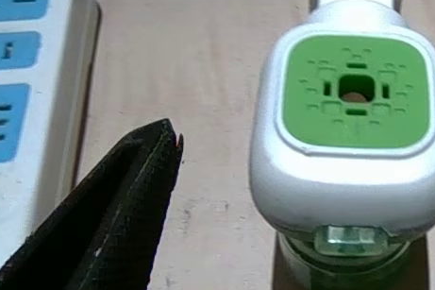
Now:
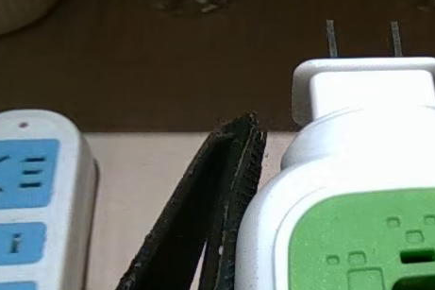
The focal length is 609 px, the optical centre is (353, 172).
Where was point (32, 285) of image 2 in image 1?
[25, 87]
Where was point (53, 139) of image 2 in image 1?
out of view
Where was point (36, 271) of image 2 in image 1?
[29, 74]
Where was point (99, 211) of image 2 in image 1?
[100, 48]
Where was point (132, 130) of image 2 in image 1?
out of view
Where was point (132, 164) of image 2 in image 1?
[135, 5]
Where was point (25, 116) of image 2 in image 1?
out of view
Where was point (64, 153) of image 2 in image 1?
out of view
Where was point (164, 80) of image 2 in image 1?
out of view
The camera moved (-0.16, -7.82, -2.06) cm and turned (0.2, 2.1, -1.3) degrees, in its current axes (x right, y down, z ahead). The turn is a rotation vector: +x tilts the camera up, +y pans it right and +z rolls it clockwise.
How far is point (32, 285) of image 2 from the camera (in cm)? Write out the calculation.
Same point in image 1: (25, 87)
Lens distortion: small
With the camera's turn undone = (25, 87) rotated by (-0.2, -2.1, 1.3) degrees = (-2, 80)
Disparity in y = 80 − 285 = -205 px
Pixels from centre = 80 − 172 = -92 px
Depth = (focal length × move down − pixels from centre × move ahead) / disparity = (609 × (-7.82) − (-92) × (-2.06)) / (-205) = (-4762.38 − 189.52) / (-205) = -4951.9 / (-205) = 24.2 cm
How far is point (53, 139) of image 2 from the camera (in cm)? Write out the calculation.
Same point in image 1: out of view, so can't triangulate
Depth by eye ≈ 27.9 cm
